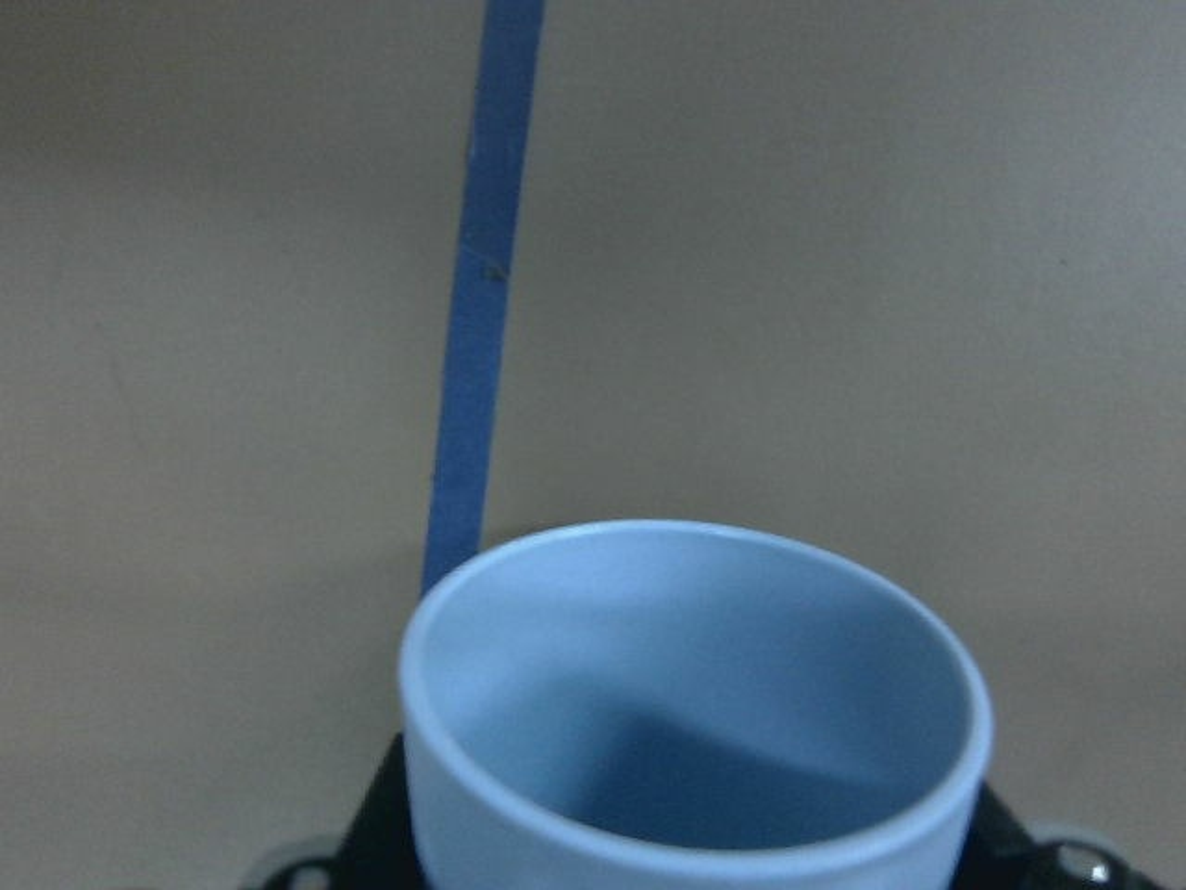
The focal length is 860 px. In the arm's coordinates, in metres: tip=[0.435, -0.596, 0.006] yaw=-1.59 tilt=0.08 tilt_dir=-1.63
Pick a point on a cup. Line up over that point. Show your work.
Cup: at (742, 705)
Going straight down, the gripper lands at: (660, 757)
Error right in the image ≈ 0.015 m
Error up in the image ≈ 0.011 m
Image right, in the arm's axes = (cos(yaw), sin(yaw)) = (cos(-1.59), sin(-1.59)) = (-0.019, -1.000)
Image up, in the arm's axes = (-sin(yaw), cos(yaw)) = (1.000, -0.019)
Move = error right × image right + error up × image up = 0.015 × (-0.019, -1.000) + 0.011 × (1.000, -0.019) = (0.011, -0.015) m
New position = tip + move = (0.435, -0.596) + (0.011, -0.015) = (0.446, -0.611) m
Length of the move = √(0.011² + (-0.015)²) = 0.019 m
Already lined up (within 0.02 m)? 0.019 < 0.02, so yes
